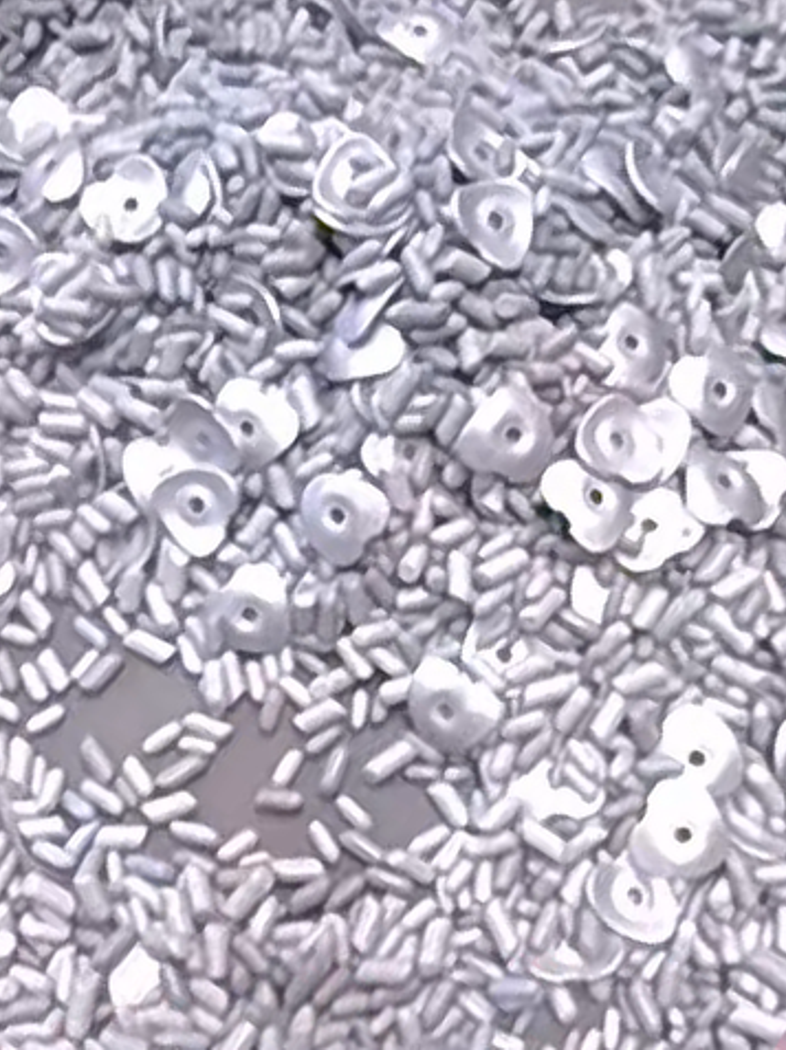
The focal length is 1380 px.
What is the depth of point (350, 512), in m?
0.54
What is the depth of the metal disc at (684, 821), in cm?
52.0
